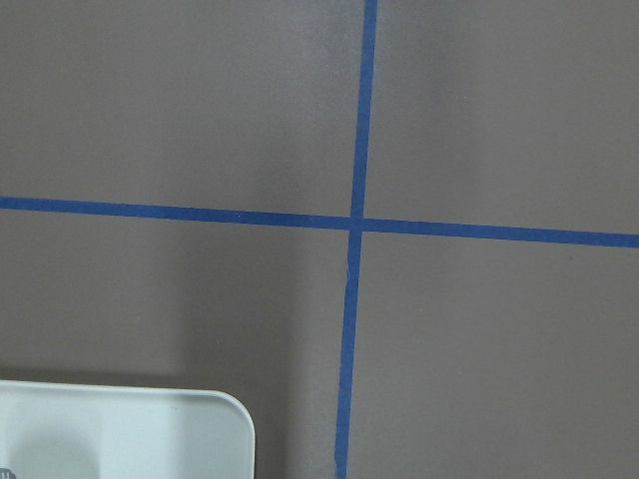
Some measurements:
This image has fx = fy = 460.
Is the spot at <38, 293> less than 50 centimetres away from where the picture was taken? Return a boolean.
true
how far away is the spot at <130, 436> from the camera in this shot
(Unit: centimetres)
about 35.7 centimetres
Tell me how far into the scene the spot at <263, 435> sits, measured from the camera. (Unit: centimetres)
about 35.6 centimetres
Distance of the spot at <397, 201> from the lens (centimetres)?
about 35.9 centimetres
In the actual world, the spot at <397, 201> is how far from the spot at <229, 351> (centimetres)?
about 17.7 centimetres
Quick sanity check: the spot at <159, 228> more than 90 centimetres out from the camera? Return a boolean.
false
The spot at <263, 435> from the spot at <159, 228>, distance (centimetres)?
about 18.2 centimetres
